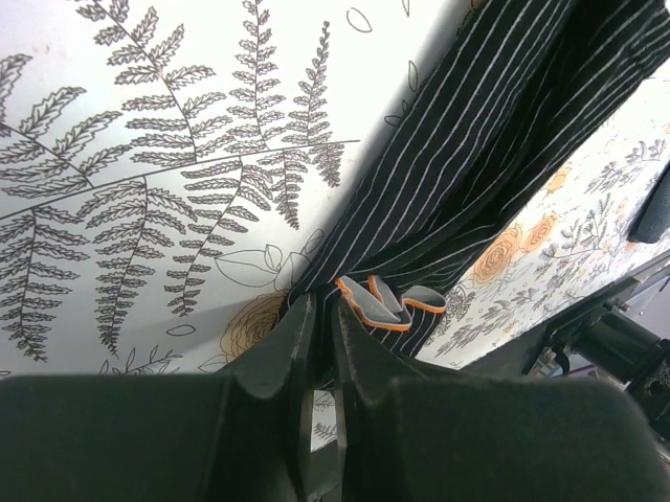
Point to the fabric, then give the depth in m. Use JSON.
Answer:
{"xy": [320, 297], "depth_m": 0.143}

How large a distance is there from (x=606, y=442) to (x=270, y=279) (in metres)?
0.120

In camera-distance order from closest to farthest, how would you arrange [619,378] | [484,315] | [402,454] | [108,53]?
[402,454] → [108,53] → [484,315] → [619,378]

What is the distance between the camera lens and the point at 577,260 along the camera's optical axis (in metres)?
0.328

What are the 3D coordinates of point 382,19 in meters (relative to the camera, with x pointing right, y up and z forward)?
(0.015, 0.065, 0.113)

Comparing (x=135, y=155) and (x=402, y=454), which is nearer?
(x=402, y=454)

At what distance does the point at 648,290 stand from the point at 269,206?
0.673m

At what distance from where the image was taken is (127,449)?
0.099 feet

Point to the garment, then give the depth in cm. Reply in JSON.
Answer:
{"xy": [504, 137], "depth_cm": 14.7}

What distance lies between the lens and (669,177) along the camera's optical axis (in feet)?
1.082

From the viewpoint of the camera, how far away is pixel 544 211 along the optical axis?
0.242 m

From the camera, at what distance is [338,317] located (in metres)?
0.119

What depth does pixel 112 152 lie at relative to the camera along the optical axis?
9.2cm

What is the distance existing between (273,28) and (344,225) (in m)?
0.063

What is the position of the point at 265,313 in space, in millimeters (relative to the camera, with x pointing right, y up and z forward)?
(-22, -21, 150)

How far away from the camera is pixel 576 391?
0.108 ft

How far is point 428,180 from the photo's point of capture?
138 millimetres

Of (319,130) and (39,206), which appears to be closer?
(39,206)
